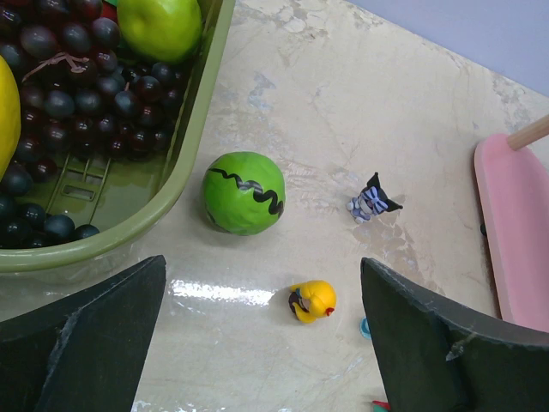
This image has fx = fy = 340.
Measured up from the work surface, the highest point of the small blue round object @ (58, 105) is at 9.5 cm.
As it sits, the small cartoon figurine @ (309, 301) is 5.5 cm tall.
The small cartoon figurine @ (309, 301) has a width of 3.4 cm.
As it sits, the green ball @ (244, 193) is 8.1 cm tall.
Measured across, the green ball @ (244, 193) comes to 7.5 cm.
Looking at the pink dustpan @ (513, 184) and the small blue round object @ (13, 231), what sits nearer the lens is the small blue round object.
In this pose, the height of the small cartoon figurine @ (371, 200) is 5.3 cm.
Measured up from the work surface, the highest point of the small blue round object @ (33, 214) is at 6.2 cm.
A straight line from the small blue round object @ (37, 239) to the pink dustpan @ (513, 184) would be 63.7 cm long.
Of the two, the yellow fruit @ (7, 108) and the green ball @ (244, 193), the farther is the green ball.
